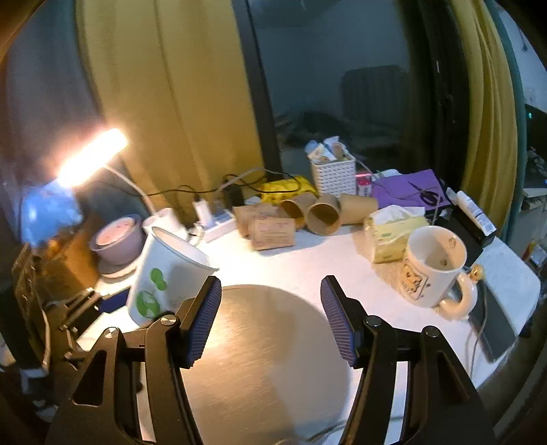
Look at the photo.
**Tell me the distance between the camera and the point at (375, 192).
1) 452 mm
2) 290 mm**
1) 452 mm

**distance from camera to the point at (143, 358)?
1) 61 mm
2) 126 mm
3) 261 mm**
1) 61 mm

**How far would I have to move to get from the point at (308, 279) to the point at (363, 126) in a straight line?
1) 152 mm
2) 72 mm
3) 672 mm
4) 319 mm**
3) 672 mm

**The point at (275, 76) — depth?
1) 504 mm
2) 286 mm**
1) 504 mm

**camera to the point at (363, 126) distance pls
1) 487 mm
2) 334 mm
3) 229 mm
4) 711 mm**
4) 711 mm

